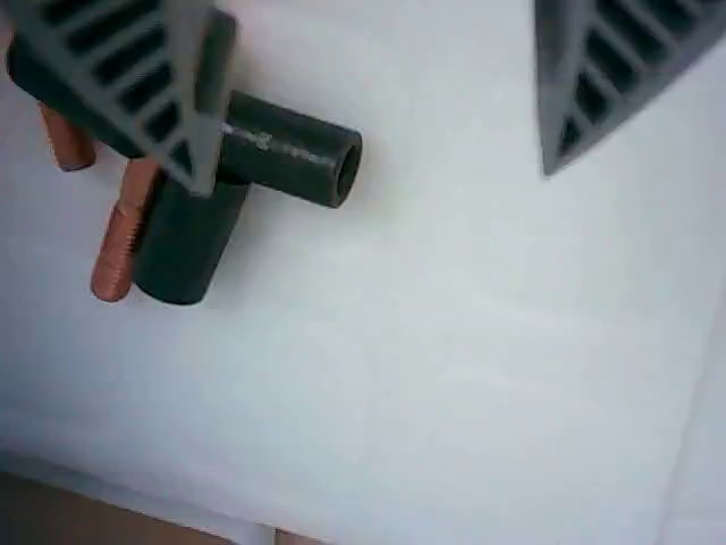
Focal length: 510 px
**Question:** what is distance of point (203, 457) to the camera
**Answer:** From where the picture was taken, point (203, 457) is about 187 mm away.

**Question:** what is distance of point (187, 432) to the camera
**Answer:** From where the picture was taken, point (187, 432) is about 187 mm away.

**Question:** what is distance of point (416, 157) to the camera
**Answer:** From where the picture was taken, point (416, 157) is about 173 mm away.

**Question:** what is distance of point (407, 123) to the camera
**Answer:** From where the picture was taken, point (407, 123) is about 171 mm away.

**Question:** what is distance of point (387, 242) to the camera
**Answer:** From where the picture was taken, point (387, 242) is about 179 mm away.

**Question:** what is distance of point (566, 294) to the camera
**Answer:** From where the picture was taken, point (566, 294) is about 182 mm away.

